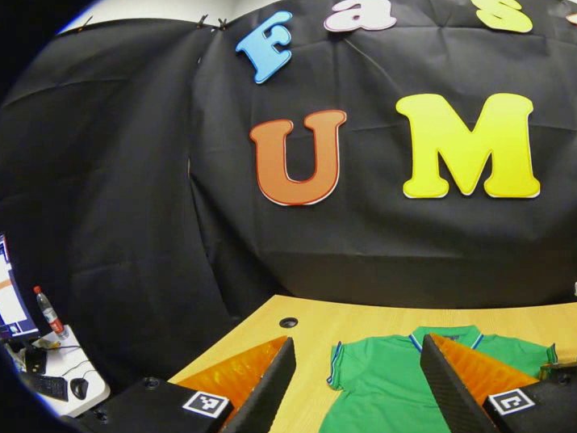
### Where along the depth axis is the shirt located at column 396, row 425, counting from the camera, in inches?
9.7 inches

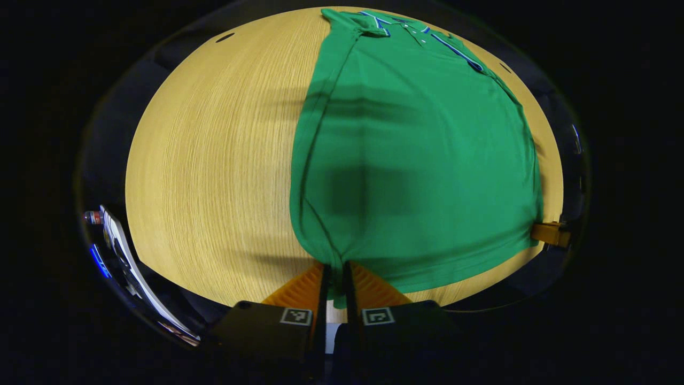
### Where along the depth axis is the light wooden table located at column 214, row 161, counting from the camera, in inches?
5.3 inches

